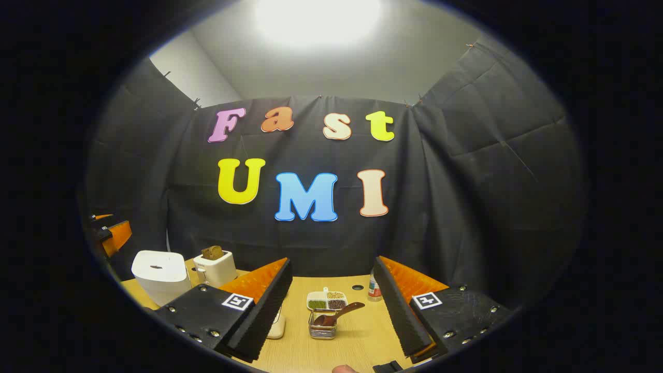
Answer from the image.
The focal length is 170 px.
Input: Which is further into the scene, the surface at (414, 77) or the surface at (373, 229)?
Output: the surface at (414, 77)
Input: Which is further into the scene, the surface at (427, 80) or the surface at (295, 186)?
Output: the surface at (427, 80)
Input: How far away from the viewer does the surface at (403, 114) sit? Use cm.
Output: 108.4 cm
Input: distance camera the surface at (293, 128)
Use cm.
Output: 100.9 cm
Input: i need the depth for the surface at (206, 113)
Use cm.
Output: 96.9 cm
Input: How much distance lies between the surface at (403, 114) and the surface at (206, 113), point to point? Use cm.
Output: 163.9 cm
